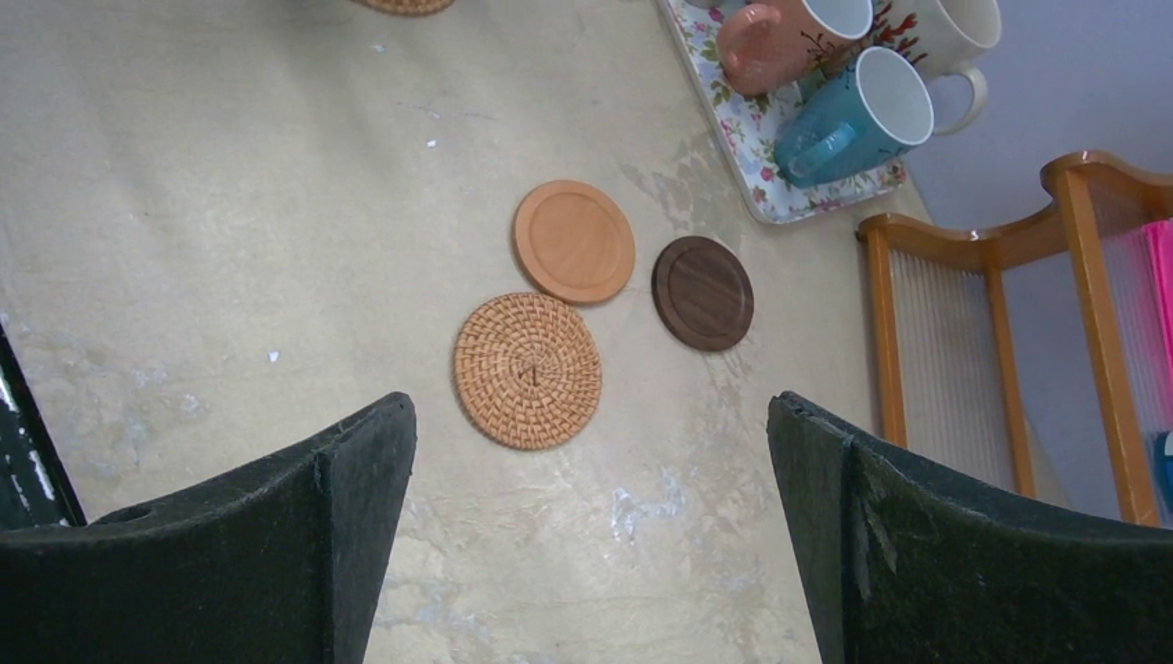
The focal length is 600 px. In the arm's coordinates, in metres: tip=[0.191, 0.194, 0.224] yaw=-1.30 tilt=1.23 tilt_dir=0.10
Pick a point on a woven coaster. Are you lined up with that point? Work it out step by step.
Woven coaster: pixel (527, 353)
Where the gripper would land, going straight down: (431, 470)
Gap right in the image ≈ 0.053 m
Gap up in the image ≈ 0.074 m
Image right, in the arm's axes = (cos(yaw), sin(yaw)) = (cos(-1.30), sin(-1.30)) = (0.267, -0.964)
Image up, in the arm's axes = (-sin(yaw), cos(yaw)) = (0.964, 0.267)
Move = gap right · image right + gap up · image up = 0.053 · (0.267, -0.964) + 0.074 · (0.964, 0.267) = (0.085, -0.031) m
Goal = tip + move = (0.191, 0.194) + (0.085, -0.031) = (0.276, 0.163) m
Length of the move = √(0.085² + (-0.031)²) = 0.090 m
Lined up (within 0.02 m)? 0.090 ≥ 0.02, so no
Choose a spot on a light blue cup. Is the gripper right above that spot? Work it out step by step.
Light blue cup: pixel (865, 118)
Where the gripper would land, going straight down: (431, 470)
Gap right in the image ≈ 0.266 m
Gap up in the image ≈ 0.249 m
Image right, in the arm's axes = (cos(yaw), sin(yaw)) = (cos(-1.30), sin(-1.30)) = (0.267, -0.964)
Image up, in the arm's axes = (-sin(yaw), cos(yaw)) = (0.964, 0.267)
Move = gap right · image right + gap up · image up = 0.266 · (0.267, -0.964) + 0.249 · (0.964, 0.267) = (0.311, -0.190) m
Goal = tip + move = (0.191, 0.194) + (0.311, -0.190) = (0.502, 0.004) m
Length of the move = √(0.311² + (-0.190)²) = 0.364 m
Lined up (within 0.02 m)? 0.364 ≥ 0.02, so no
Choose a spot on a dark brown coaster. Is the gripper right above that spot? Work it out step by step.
Dark brown coaster: pixel (702, 291)
Where the gripper would land, going straight down: (431, 470)
Gap right in the image ≈ 0.187 m
Gap up in the image ≈ 0.138 m
Image right, in the arm's axes = (cos(yaw), sin(yaw)) = (cos(-1.30), sin(-1.30)) = (0.267, -0.964)
Image up, in the arm's axes = (-sin(yaw), cos(yaw)) = (0.964, 0.267)
Move = gap right · image right + gap up · image up = 0.187 · (0.267, -0.964) + 0.138 · (0.964, 0.267) = (0.183, -0.143) m
Goal = tip + move = (0.191, 0.194) + (0.183, -0.143) = (0.374, 0.051) m
Length of the move = √(0.183² + (-0.143)²) = 0.232 m
Lined up (within 0.02 m)? 0.232 ≥ 0.02, so no
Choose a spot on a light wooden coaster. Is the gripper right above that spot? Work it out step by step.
Light wooden coaster: pixel (571, 231)
Where the gripper would land, going straight down: (431, 470)
Gap right in the image ≈ 0.081 m
Gap up in the image ≈ 0.163 m
Image right, in the arm's axes = (cos(yaw), sin(yaw)) = (cos(-1.30), sin(-1.30)) = (0.267, -0.964)
Image up, in the arm's axes = (-sin(yaw), cos(yaw)) = (0.964, 0.267)
Move = gap right · image right + gap up · image up = 0.081 · (0.267, -0.964) + 0.163 · (0.964, 0.267) = (0.179, -0.035) m
Goal = tip + move = (0.191, 0.194) + (0.179, -0.035) = (0.370, 0.159) m
Length of the move = √(0.179² + (-0.035)²) = 0.182 m
Lined up (within 0.02 m)? 0.182 ≥ 0.02, so no
